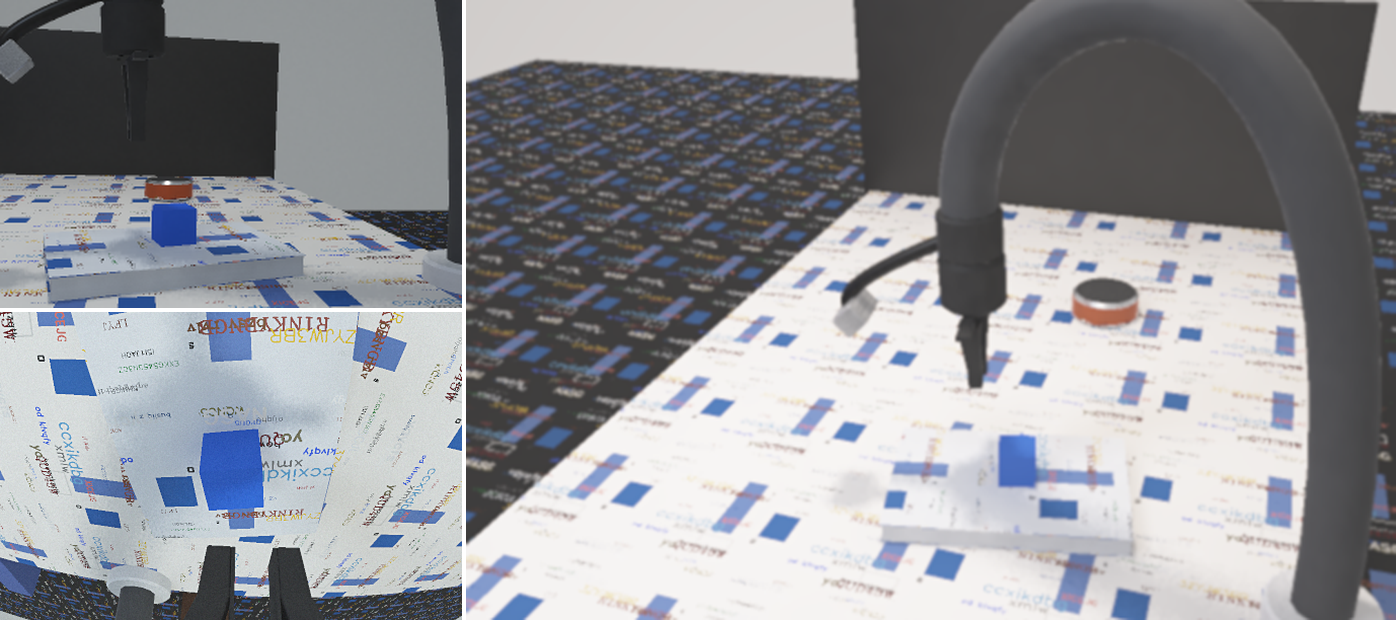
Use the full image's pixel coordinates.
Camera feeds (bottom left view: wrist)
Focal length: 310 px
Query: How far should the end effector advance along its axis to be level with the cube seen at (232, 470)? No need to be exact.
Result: Something like 7 cm.
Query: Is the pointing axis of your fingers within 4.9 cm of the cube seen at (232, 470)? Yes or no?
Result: Yes.
